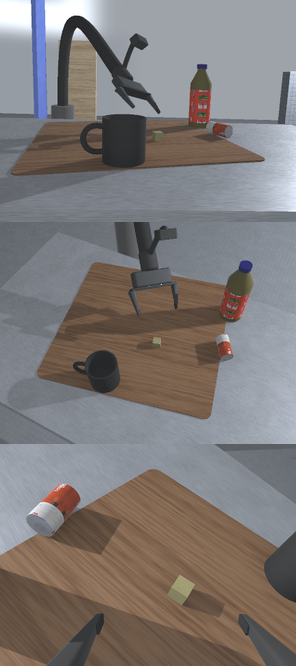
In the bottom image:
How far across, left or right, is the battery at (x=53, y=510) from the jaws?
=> Left: 5.0 in.
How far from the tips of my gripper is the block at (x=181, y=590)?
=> About 2.7 in.
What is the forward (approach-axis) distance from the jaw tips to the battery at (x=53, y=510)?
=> About 4.0 in.
